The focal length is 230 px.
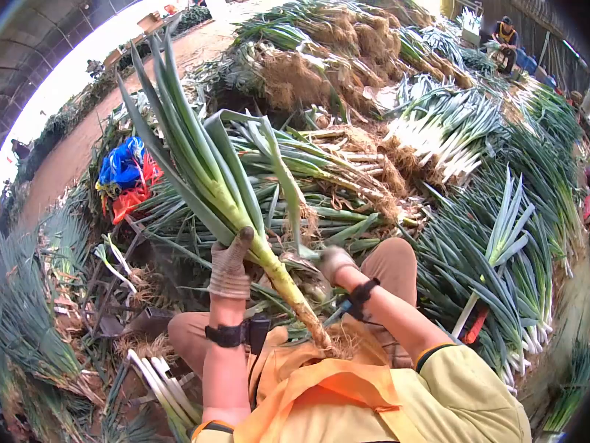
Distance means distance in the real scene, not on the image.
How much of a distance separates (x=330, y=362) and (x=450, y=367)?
0.177 m

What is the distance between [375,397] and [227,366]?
0.732 ft

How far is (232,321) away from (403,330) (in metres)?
0.291

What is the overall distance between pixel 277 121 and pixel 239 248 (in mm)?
1153

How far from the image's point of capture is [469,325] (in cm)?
48.7

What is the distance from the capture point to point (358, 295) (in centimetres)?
43.0

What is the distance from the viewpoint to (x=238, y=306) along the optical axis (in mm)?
339

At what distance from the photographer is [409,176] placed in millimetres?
1135

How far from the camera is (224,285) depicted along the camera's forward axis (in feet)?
1.012

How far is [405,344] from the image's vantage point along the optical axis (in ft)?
1.081

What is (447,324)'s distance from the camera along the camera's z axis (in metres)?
0.505

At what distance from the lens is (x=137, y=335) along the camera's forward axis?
2.177 feet

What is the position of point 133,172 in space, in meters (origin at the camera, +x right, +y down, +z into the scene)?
(-0.829, -0.260, 0.942)

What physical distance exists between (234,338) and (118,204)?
107.7 centimetres

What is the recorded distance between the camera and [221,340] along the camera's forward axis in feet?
0.984

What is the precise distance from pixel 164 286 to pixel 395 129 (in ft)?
5.144

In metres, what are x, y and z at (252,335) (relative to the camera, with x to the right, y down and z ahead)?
(-0.068, 0.186, 0.334)

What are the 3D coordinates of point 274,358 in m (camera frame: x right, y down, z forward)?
(-0.043, 0.308, 0.446)
